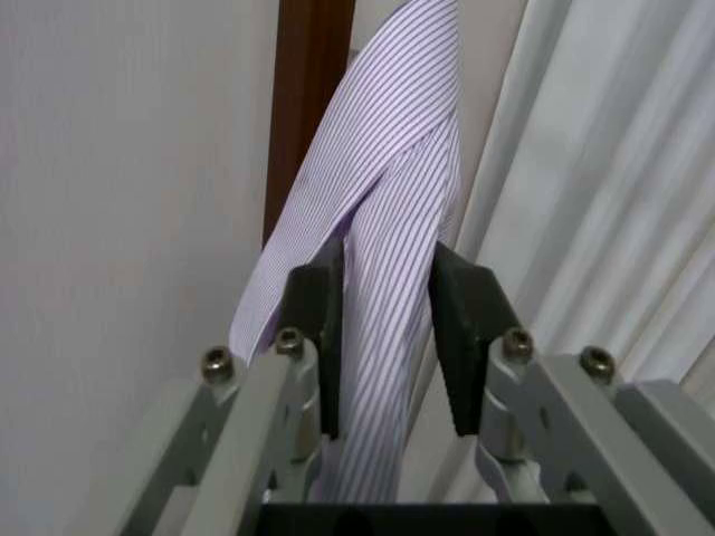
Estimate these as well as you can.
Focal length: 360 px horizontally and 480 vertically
Q1. Range to the striped shirt near (x=391, y=135)?
Options: 13.2 cm | 7.6 cm | 4.3 cm
A1. 13.2 cm

Q2. What's the distance from my viewpoint to the spot at pixel (x=373, y=316)?
Options: 7.9 cm | 12.3 cm | 3.3 cm | 5.1 cm
A2. 12.3 cm

Q3. What's the camera depth reading for the spot at pixel (x=419, y=235)?
Options: 58.0 cm | 27.2 cm | 6.0 cm | 12.7 cm
A3. 12.7 cm

Q4. What's the range from the camera to the spot at pixel (x=360, y=252)?
Options: 18.6 cm | 13.2 cm
A4. 13.2 cm

